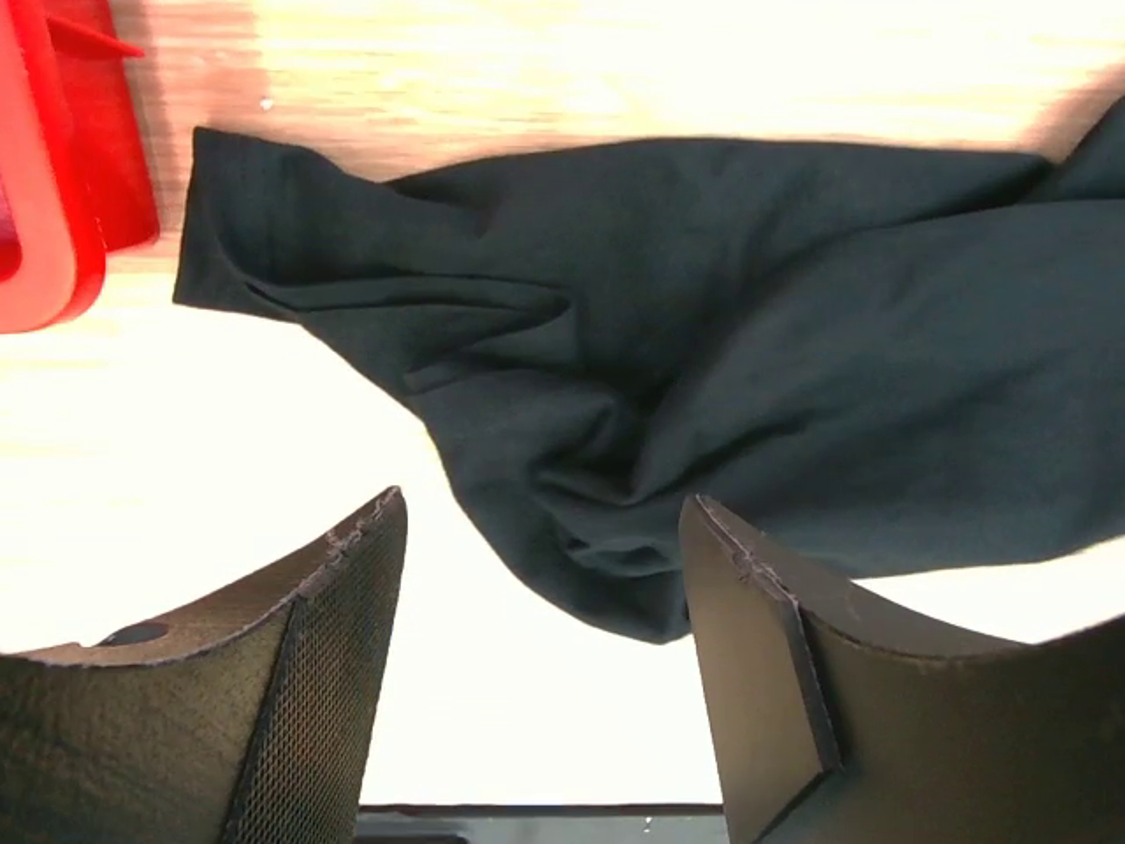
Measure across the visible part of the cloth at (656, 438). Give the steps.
Physical size ≈ 18.6 cm
Endpoints: (647, 141), (663, 641)
Apparent size = √((663 - 647)² + (641 - 141)²) = 500 px
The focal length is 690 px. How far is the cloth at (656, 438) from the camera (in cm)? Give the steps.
Distance from the camera = focal length × physical size / apparent size = 690 × 18.6 / 500 = 25.7 cm
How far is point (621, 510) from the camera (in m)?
0.251
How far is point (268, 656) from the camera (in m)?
0.077
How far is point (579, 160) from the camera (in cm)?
23.2
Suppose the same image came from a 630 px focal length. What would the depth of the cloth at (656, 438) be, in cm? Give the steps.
Distance from the camera = focal length × physical size / apparent size = 630 × 18.6 / 500 = 23.4 cm
